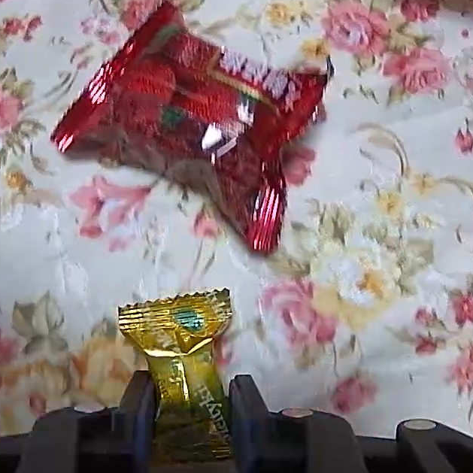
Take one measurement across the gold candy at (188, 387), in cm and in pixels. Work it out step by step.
Physical size ~ 4.3 cm
Edges: (172, 298), (202, 462)
Size in the image = sqrt((202 - 172)**2 + (462 - 298)**2) = 167 px
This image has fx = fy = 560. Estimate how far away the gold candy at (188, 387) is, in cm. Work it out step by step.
Distance from the camera = focal length * physical size / size in the image = 560 * 4.3 / 167 = 14.4 cm
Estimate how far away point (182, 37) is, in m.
0.173
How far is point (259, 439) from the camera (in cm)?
9.5
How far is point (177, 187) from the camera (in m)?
0.195
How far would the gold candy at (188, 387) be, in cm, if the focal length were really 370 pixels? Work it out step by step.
Distance from the camera = focal length * physical size / size in the image = 370 * 4.3 / 167 = 9.5 cm
